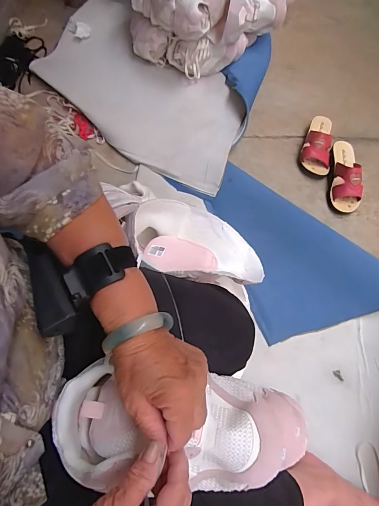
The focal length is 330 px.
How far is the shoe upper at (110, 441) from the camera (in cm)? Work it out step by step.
Opposite edges: (52, 423), (306, 425)
True size across the line of sight ≈ 26.9 cm
Size in the image = √((306 - 52)² + (425 - 423)²) = 254 px
Distance from the camera = focal length · true size / size in the image = 330 · 26.9 / 254 = 34.9 cm
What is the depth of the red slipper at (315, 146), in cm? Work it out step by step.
Opposite edges: (320, 115), (314, 175)
True size across the line of sight ≈ 18.2 cm
Size in the image = √((320 - 314)² + (175 - 115)²) = 60 px
Distance from the camera = focal length · true size / size in the image = 330 · 18.2 / 60 = 100.1 cm
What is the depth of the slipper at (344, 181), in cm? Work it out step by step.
Opposite edges: (348, 142), (344, 214)
True size across the line of sight ≈ 20.4 cm
Size in the image = √((348 - 344)² + (214 - 142)²) = 72 px
Distance from the camera = focal length · true size / size in the image = 330 · 20.4 / 72 = 93.5 cm
